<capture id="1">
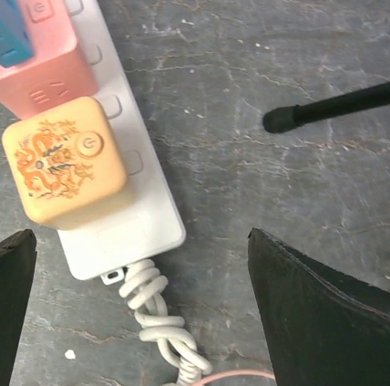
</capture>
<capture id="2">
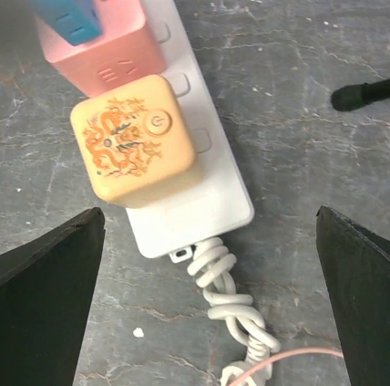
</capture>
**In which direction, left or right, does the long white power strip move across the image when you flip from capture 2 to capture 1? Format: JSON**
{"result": "left"}

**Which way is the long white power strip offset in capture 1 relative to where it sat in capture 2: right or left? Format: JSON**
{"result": "left"}

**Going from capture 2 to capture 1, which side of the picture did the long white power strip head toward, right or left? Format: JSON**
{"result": "left"}

